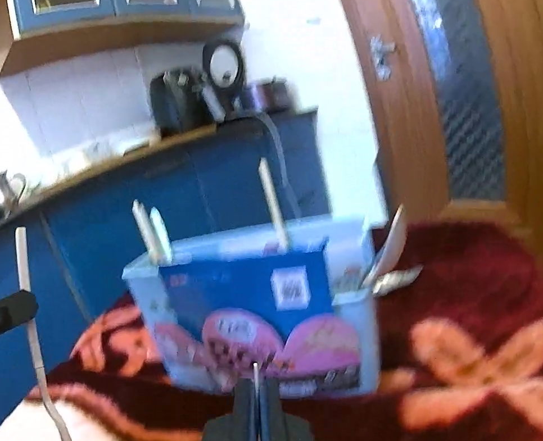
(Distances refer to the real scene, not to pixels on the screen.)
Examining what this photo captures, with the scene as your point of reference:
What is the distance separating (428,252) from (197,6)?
55.61 inches

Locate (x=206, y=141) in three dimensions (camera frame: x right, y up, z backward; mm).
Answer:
(-199, 252, -1051)

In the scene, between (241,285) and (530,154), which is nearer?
(241,285)

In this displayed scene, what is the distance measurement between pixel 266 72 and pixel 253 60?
101 mm

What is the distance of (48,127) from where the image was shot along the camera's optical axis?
3.547 ft

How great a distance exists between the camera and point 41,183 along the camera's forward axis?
0.948m

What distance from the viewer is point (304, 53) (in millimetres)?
1467

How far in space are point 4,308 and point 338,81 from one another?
60.32 inches

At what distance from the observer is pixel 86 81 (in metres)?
1.201

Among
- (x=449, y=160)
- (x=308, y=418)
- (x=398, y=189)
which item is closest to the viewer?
(x=308, y=418)

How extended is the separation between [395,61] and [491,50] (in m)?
0.402

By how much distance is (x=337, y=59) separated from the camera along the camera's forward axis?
55.10 inches

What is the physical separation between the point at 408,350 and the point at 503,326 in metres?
0.093

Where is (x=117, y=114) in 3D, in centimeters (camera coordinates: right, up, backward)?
(-63.0, 47.9, -131.9)

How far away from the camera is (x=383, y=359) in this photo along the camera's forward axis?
26.4cm

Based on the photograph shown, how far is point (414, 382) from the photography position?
23.4 cm

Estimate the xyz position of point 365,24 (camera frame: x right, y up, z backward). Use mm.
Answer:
(389, 842, -1241)

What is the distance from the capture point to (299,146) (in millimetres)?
1482

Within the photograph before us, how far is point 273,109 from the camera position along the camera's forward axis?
1440 millimetres

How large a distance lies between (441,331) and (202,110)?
1.193 meters

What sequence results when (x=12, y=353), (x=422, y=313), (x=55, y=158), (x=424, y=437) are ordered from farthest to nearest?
(x=55, y=158) → (x=12, y=353) → (x=422, y=313) → (x=424, y=437)

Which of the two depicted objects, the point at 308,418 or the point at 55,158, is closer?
the point at 308,418

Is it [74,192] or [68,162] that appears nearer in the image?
[74,192]
